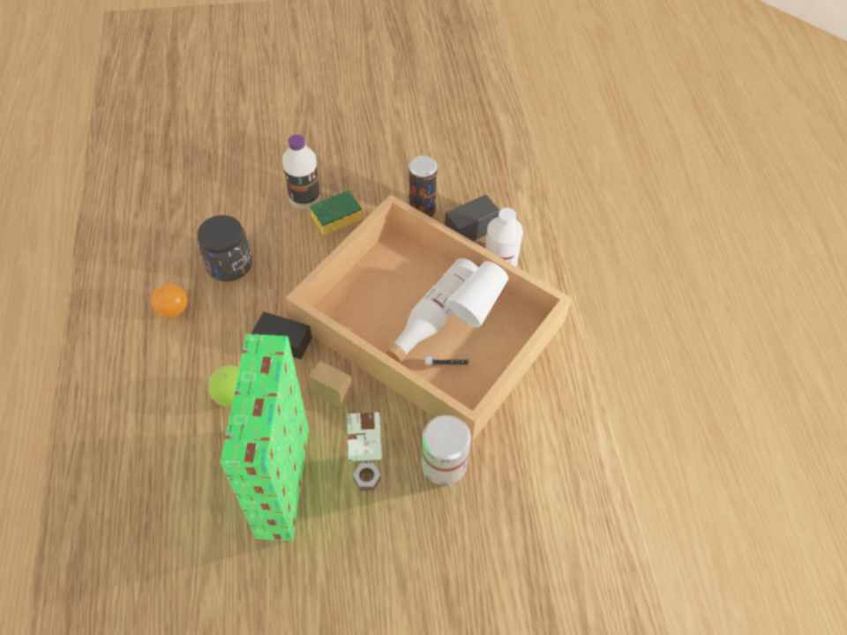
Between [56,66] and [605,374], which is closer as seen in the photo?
[605,374]

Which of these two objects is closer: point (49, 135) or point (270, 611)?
point (270, 611)

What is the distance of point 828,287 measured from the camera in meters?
2.666

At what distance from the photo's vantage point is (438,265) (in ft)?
5.147

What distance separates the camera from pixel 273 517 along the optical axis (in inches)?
46.82

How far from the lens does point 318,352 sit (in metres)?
1.462

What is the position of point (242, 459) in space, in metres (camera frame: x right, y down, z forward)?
(-0.227, 0.177, 1.032)

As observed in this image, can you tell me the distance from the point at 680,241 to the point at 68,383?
2025 mm

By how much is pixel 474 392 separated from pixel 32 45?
2727 mm

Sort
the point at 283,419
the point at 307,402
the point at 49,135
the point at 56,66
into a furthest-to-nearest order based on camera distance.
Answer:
the point at 56,66
the point at 49,135
the point at 307,402
the point at 283,419

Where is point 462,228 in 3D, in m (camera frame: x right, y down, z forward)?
(0.074, -0.167, 1.551)

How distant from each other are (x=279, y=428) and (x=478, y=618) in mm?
418

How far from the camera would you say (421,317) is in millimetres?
1437

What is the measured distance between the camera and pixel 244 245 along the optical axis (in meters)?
1.497

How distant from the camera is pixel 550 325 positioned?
4.655 feet

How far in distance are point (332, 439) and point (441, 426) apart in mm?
211

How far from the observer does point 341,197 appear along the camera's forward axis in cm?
161.8
